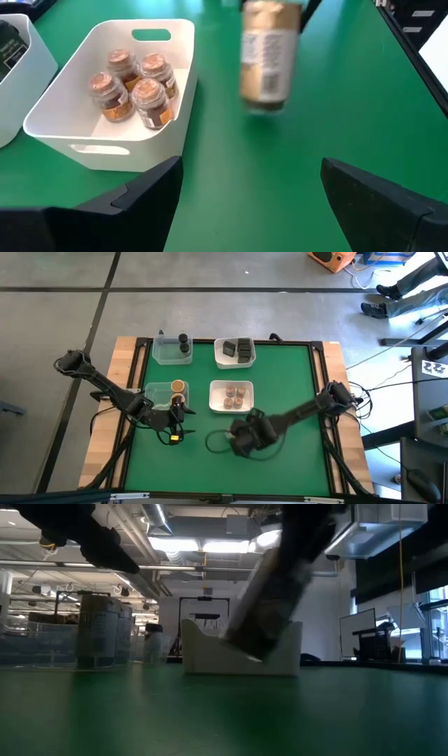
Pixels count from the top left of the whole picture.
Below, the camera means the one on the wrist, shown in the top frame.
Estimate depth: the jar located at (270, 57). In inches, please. 8.7
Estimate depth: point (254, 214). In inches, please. 9.1
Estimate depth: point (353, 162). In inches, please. 10.2
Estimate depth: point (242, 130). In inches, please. 11.6
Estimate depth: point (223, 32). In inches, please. 16.9
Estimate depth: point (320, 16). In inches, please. 17.7
